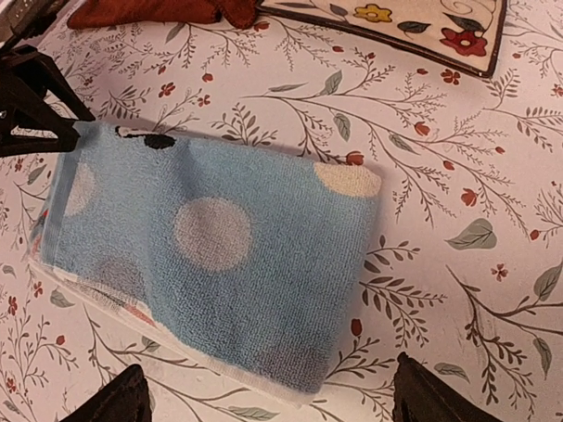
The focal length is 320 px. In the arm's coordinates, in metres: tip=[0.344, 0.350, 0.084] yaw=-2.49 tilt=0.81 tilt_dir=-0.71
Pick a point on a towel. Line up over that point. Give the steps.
Towel: at (223, 248)
Spot straight below the gripper: (296, 364)
Gap right in the image ≈ -0.036 m
Gap up in the image ≈ 0.063 m
Image right, in the arm's axes = (cos(yaw), sin(yaw)) = (cos(-2.49), sin(-2.49)) = (-0.795, -0.606)
Image up, in the arm's axes = (-sin(yaw), cos(yaw)) = (0.606, -0.795)
Move = gap right × image right + gap up × image up = -0.036 × (-0.795, -0.606) + 0.063 × (0.606, -0.795) = (0.067, -0.028) m
New position = tip + move = (0.344, 0.350) + (0.067, -0.028) = (0.411, 0.322) m
Length of the move = √(0.067² + (-0.028)²) = 0.073 m
Lined up before moving (within 0.02 m)? 0.073 ≥ 0.02, so no
